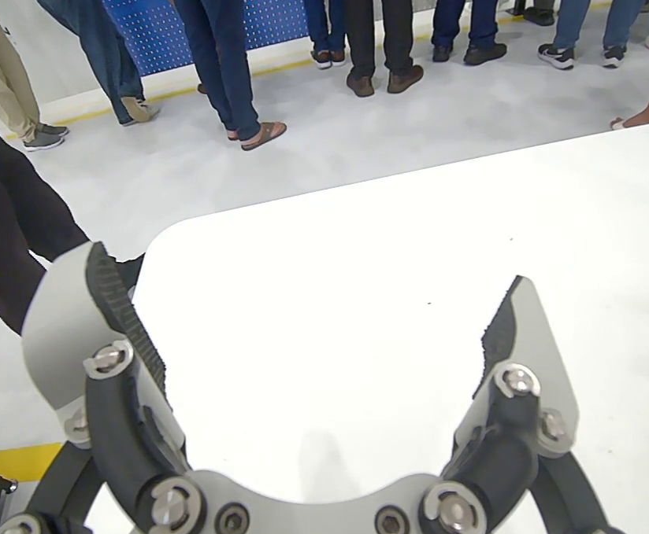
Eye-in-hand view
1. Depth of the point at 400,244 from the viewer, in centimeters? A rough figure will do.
Approximately 38 cm
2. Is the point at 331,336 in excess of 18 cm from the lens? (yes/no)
Yes
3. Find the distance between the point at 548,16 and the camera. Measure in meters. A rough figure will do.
Approximately 2.30 m
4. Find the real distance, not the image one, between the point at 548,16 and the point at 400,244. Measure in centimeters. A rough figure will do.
Approximately 280 cm
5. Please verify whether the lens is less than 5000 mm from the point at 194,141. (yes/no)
Yes
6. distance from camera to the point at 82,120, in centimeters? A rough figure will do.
Approximately 252 cm
